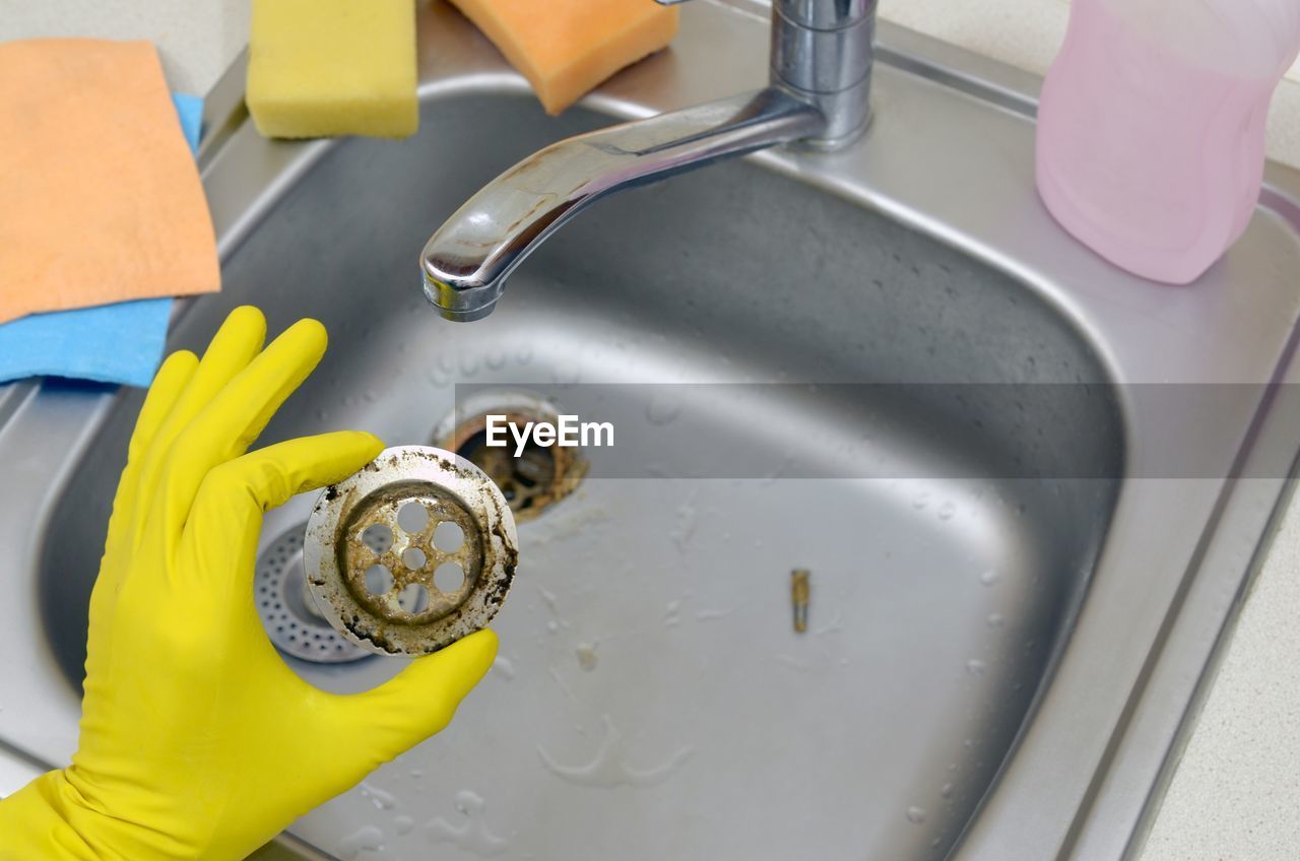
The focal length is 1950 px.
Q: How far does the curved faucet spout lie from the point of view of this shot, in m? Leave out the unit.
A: 0.698
